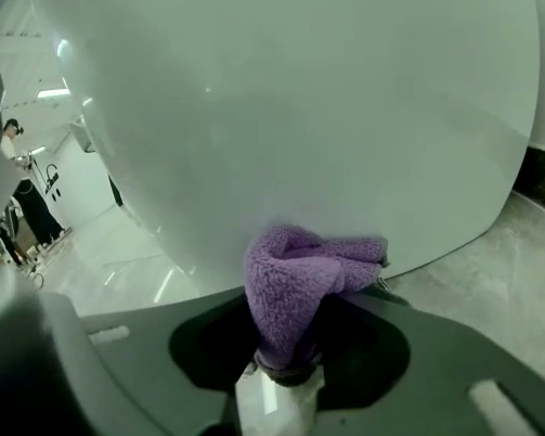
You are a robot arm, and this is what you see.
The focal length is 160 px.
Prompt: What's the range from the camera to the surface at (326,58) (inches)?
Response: Approx. 2.3 inches.

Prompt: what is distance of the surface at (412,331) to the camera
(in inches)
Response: Approx. 1.5 inches.

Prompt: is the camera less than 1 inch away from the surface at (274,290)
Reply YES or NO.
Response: NO.

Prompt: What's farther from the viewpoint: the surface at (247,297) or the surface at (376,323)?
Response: The surface at (247,297).

